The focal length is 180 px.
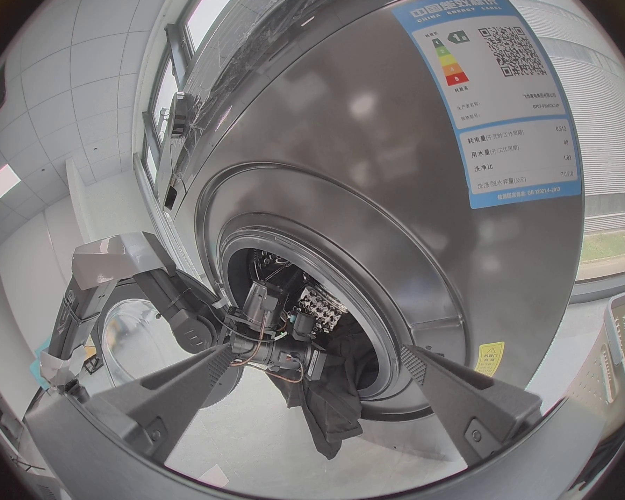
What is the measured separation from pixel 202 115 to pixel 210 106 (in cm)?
1.8

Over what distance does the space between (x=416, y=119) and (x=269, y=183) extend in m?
0.113

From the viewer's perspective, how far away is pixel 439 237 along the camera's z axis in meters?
0.086

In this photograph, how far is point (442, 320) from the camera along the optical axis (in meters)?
0.108

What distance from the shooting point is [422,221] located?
0.089 meters

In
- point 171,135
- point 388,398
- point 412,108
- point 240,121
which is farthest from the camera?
point 388,398

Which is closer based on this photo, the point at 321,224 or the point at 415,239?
the point at 415,239

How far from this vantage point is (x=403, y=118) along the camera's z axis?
70mm

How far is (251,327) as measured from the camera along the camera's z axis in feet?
0.756

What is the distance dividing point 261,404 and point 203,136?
0.849 meters

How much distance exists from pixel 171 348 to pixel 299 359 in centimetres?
28.4

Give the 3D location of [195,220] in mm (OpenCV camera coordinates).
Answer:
(-192, -50, 267)

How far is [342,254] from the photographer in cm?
14.1

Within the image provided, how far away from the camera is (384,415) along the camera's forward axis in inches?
8.40

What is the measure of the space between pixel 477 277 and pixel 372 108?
0.108 metres

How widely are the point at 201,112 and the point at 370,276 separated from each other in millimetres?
215

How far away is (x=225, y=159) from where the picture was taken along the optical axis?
0.155m

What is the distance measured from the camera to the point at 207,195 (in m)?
0.212

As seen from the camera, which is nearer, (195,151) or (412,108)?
(412,108)

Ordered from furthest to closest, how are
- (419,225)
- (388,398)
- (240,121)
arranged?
(388,398)
(240,121)
(419,225)

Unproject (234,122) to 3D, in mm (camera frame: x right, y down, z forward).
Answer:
(-65, -107, 127)

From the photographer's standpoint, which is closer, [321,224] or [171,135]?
[321,224]

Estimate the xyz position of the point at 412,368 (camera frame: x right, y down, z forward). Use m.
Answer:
(0.055, 0.065, 0.081)
